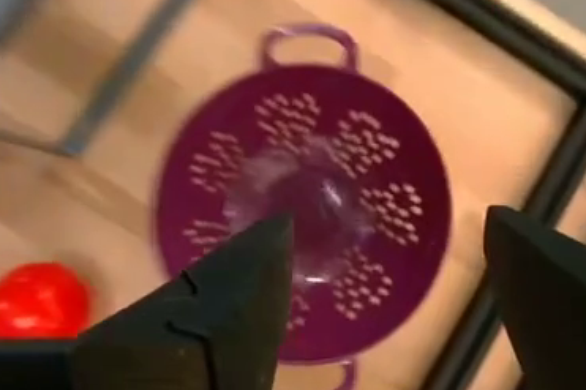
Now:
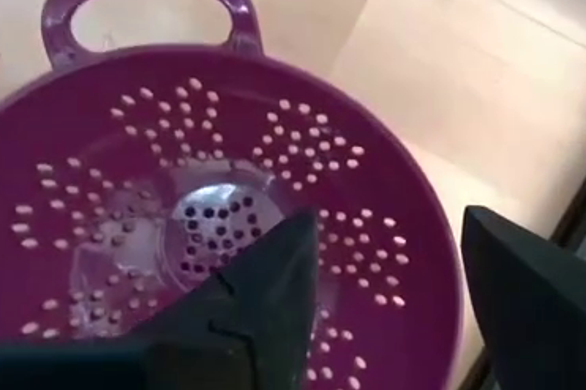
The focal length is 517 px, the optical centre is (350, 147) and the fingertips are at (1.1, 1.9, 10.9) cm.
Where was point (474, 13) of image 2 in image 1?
[460, 87]
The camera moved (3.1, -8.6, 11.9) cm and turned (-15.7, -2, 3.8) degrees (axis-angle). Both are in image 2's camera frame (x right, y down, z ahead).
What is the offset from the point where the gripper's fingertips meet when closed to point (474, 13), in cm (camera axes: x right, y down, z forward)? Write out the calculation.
Same point in image 1: (460, 87)
Lens distortion: small
Without the rotation = (460, 87) rotated by (15.7, 2, -3.8) degrees = (479, -75)
Shift in y = -75 - 13 = -88 px
Pixels from centre = -75 - 147 = -222 px
Depth = (focal length * move down - pixels from centre * move ahead) / shift = (517 * (-8.6) - (-222) * 11.9) / (-88) = (-4446.2 - (-2641.8)) / (-88) = -1804.4 / (-88) = 20.5 cm
Right of the camera = (x - centre x) * depth / focal length = (474 - 350) * 20.5 / 517 = 4.9 cm
Down from the camera = (y - centre y) * depth / focal length = (13 - 147) * 20.5 / 517 = -5.3 cm
Offset = (right, down, depth) - fingertips = (4.9, -5.3, 20.5) - (1.1, 1.9, 10.9) = (3.8, -7.2, 9.6) cm
Between the fingers? no
